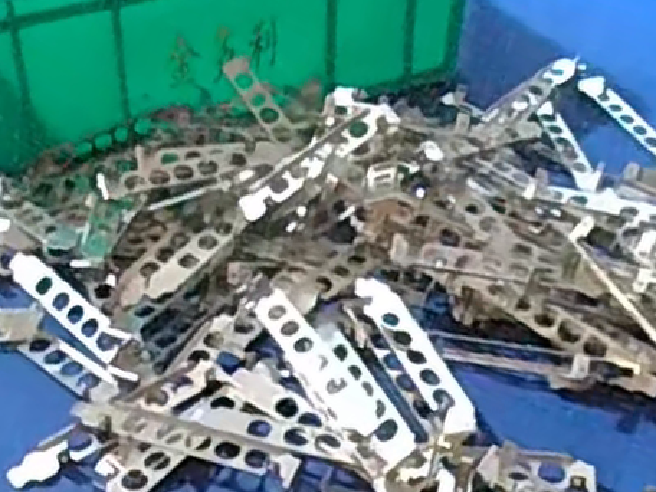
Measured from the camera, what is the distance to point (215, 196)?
0.628 meters

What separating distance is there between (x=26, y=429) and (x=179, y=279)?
0.123 metres

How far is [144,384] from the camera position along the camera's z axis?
538 millimetres

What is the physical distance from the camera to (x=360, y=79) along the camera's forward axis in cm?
79.2

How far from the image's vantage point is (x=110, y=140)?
0.704m

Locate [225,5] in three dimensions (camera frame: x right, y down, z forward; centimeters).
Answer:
(-7.1, -16.7, 69.7)

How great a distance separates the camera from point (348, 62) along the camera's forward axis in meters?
0.778

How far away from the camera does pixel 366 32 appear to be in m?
0.767

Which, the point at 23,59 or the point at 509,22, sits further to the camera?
the point at 509,22

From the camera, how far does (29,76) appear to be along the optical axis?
65.4 centimetres

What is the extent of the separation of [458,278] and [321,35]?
25.9 cm

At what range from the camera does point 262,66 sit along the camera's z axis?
744 mm

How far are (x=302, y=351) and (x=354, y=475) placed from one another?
0.083m

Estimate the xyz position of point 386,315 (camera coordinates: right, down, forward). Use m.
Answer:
(0.032, 0.039, 0.568)

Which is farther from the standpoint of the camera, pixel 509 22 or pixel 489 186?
pixel 509 22

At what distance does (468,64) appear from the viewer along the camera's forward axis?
0.839 m

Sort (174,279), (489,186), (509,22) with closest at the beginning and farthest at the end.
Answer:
(174,279)
(489,186)
(509,22)

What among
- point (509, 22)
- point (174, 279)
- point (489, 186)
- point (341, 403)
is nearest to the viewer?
point (341, 403)

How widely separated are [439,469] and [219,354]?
0.140m

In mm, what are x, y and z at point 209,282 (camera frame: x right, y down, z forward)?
(-70, 22, 597)

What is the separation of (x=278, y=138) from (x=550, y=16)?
1.251 feet

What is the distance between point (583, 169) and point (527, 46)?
0.207 m

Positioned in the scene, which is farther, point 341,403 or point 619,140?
point 619,140
